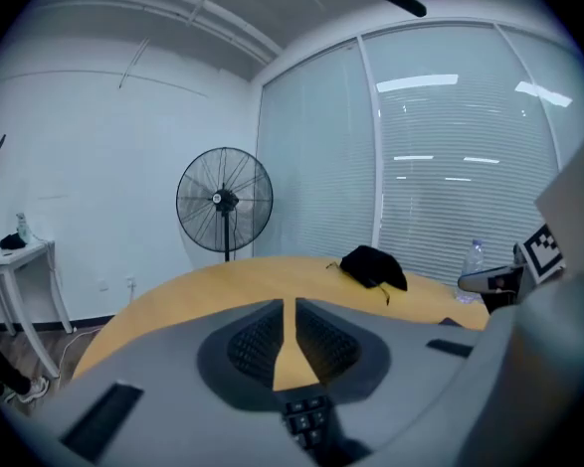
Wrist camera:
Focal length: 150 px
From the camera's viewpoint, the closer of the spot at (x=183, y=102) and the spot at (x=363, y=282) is the spot at (x=363, y=282).
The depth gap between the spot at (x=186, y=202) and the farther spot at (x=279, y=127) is 12.5 centimeters.
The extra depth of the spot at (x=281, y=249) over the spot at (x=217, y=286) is 67.3 centimeters.
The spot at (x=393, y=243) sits 65.9 centimeters from the camera.
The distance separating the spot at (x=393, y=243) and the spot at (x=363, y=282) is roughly 36.2 centimeters.
